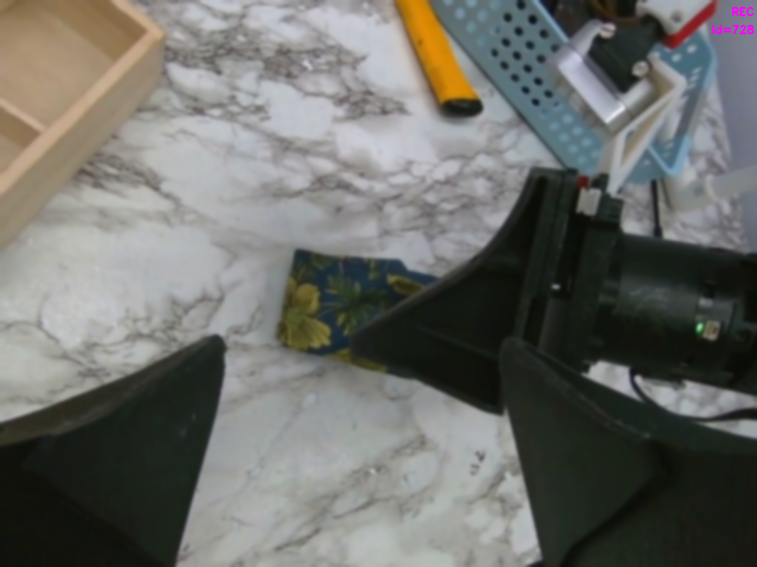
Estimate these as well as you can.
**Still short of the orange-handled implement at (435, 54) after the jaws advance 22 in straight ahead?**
No

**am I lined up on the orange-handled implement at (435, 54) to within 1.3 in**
No

